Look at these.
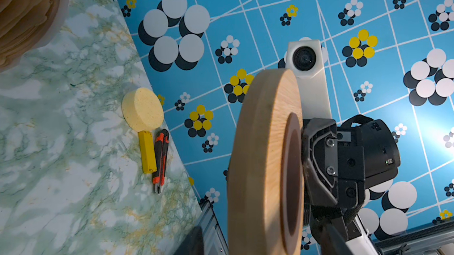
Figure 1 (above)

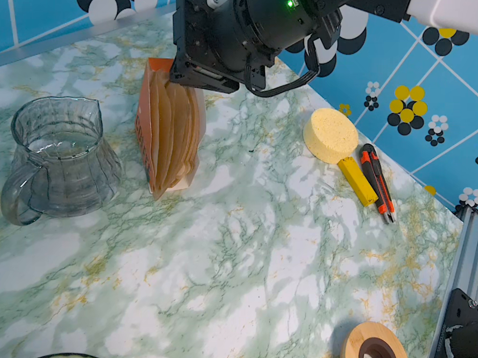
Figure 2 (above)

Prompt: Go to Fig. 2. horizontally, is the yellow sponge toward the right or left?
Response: right

